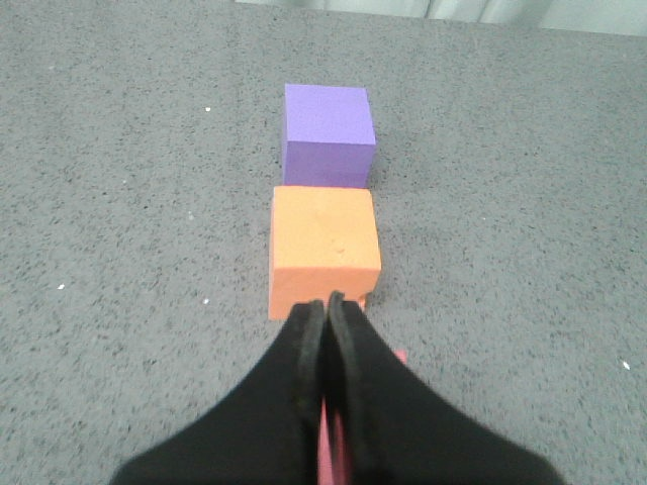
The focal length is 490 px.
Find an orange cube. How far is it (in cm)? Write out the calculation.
Location: (325, 248)
Edges: (325, 187), (325, 301)
Size in the image = 301 − 187 = 114 px
Real size ≈ 6.9 cm
Distance from the camera = focal length × real size / size in the image = 490 × 6.9 / 114 = 29.7 cm
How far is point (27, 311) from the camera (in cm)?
29.7
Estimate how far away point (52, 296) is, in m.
0.305
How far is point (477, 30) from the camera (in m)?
0.561
